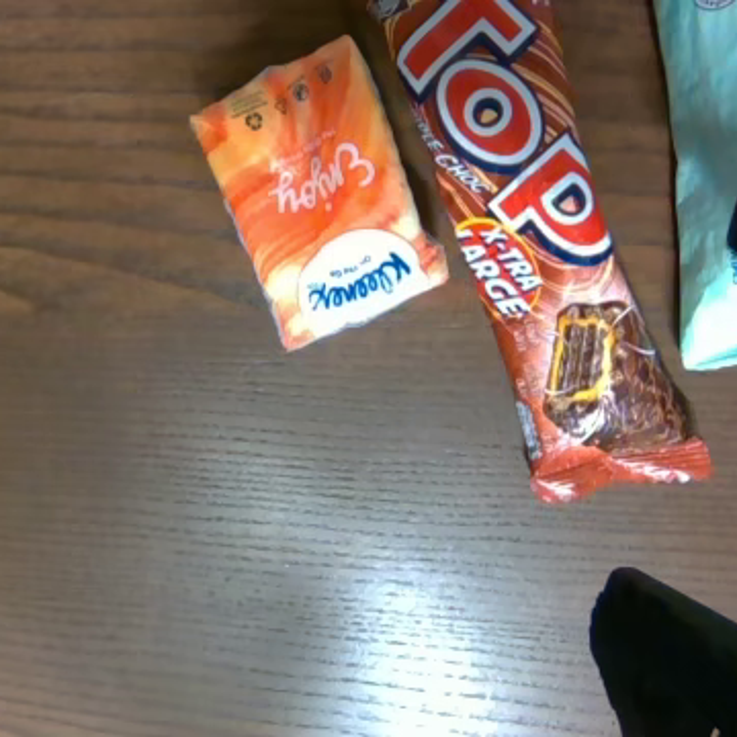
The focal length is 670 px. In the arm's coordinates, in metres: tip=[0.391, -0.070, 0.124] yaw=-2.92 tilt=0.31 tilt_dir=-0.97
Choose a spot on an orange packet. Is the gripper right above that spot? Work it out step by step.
Orange packet: at (297, 144)
Where the gripper would land: (316, 405)
Error right in the picture ≈ -0.005 m
Error up in the picture ≈ 0.080 m
Picture right, in the arm's axes = (cos(yaw), sin(yaw)) = (cos(-2.92), sin(-2.92)) = (-0.976, -0.220)
Picture up, in the arm's axes = (-sin(yaw), cos(yaw)) = (0.220, -0.976)
Move = error right × picture right + error up × picture up = -0.005 × (-0.976, -0.220) + 0.080 × (0.220, -0.976) = (0.022, -0.077) m
Goal = tip + move = (0.391, -0.070) + (0.022, -0.077) = (0.413, -0.147) m
Distance to move = √(0.022² + (-0.077)²) = 0.080 m
Lined up (within 0.02 m)? 0.080 ≥ 0.02, so no
